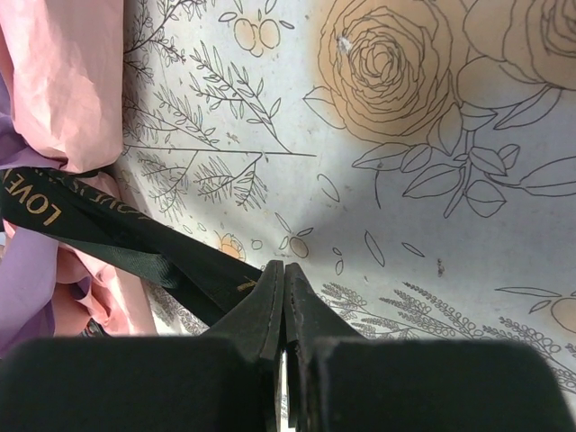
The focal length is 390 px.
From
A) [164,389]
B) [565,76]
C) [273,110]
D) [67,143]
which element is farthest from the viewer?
[67,143]

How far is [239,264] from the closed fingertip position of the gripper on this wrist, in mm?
19

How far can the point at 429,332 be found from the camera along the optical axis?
0.416ft

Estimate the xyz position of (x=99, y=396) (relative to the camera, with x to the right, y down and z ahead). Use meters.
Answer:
(-0.015, 0.014, 0.030)

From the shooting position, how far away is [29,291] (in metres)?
0.210

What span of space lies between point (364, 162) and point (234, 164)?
6.0cm

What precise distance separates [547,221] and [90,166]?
0.613 feet

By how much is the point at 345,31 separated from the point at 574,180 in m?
0.063

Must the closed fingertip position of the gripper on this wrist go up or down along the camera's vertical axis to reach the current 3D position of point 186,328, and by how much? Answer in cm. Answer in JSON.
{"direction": "down", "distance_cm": 5.9}

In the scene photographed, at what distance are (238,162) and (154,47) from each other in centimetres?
5.7

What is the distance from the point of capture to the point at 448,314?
0.118 meters

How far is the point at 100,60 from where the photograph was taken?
15.6cm

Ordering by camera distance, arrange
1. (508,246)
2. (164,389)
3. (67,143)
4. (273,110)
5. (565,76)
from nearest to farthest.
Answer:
1. (164,389)
2. (565,76)
3. (508,246)
4. (273,110)
5. (67,143)

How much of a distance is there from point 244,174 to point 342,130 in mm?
53

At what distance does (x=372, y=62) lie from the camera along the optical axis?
0.323 ft

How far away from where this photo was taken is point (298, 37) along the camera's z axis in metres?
0.109

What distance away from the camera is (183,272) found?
0.151 metres

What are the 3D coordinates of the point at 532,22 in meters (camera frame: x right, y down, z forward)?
(0.047, -0.037, 0.074)

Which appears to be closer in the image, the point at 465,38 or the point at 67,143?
the point at 465,38

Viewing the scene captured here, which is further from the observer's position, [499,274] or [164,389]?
[499,274]

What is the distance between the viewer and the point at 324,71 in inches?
4.29

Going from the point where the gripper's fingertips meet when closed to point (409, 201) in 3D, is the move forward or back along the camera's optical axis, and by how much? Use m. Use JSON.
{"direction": "back", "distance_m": 0.039}

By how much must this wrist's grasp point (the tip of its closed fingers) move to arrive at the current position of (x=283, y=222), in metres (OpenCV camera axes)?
(-0.001, -0.017, 0.003)

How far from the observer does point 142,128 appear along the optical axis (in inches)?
7.53

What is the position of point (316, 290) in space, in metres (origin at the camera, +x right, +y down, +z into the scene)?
(0.011, 0.030, 0.157)

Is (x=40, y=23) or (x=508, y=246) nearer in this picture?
(x=508, y=246)

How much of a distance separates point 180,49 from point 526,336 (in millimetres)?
147
